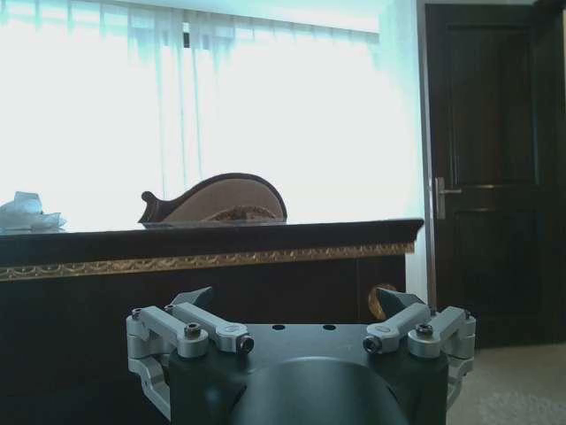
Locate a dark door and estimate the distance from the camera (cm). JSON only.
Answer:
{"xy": [496, 178], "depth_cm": 178.6}

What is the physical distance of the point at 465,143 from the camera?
5.833ft

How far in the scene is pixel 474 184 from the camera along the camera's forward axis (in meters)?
1.78

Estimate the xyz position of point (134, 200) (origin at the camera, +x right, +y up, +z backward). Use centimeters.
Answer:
(-81.9, 7.8, -195.5)

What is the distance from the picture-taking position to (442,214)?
1.78m

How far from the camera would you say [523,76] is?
179.6cm

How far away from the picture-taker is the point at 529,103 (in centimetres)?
179.2

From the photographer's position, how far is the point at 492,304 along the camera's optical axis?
1.82 meters

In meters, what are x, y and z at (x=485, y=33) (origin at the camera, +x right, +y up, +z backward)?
(1.082, 0.952, -1.801)

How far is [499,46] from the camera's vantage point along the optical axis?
5.927 feet

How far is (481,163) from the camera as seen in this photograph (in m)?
1.78

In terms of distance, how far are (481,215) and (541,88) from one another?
736mm

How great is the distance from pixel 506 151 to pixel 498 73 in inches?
16.22

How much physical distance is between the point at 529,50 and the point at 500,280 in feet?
4.01

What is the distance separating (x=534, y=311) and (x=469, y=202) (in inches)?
27.04
